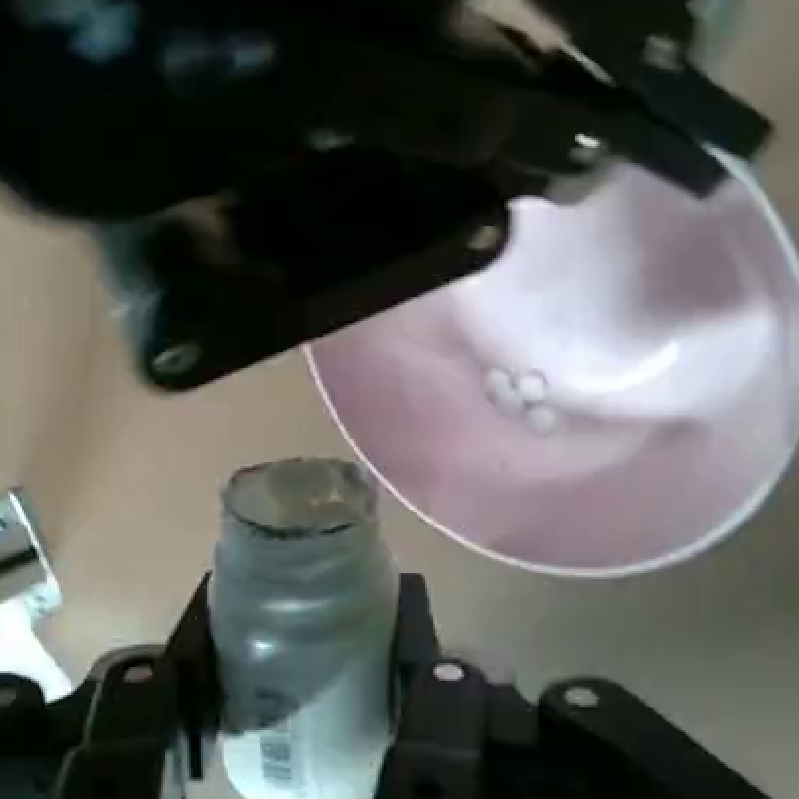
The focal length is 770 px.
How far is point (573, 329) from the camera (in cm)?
26.1
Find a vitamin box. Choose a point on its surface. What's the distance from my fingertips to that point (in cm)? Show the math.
Where the fingertips would meet: pixel (317, 610), depth ≈ 15.6 cm
Vitamin box: pixel (294, 640), depth ≈ 11.6 cm
Ahead = object depth - fingertip depth = 11.6 - 15.6 = -4.0 cm
Right of the fingertips ≈ -0.1 cm
Down from the fingertips ≈ -0.9 cm
Straight-line distance = √(ahead² + right² + down²) = √((-4.0)² + (-0.1)² + (-0.9)²) = 4.1 cm
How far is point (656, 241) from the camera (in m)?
0.23
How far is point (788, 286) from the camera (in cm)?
16.3
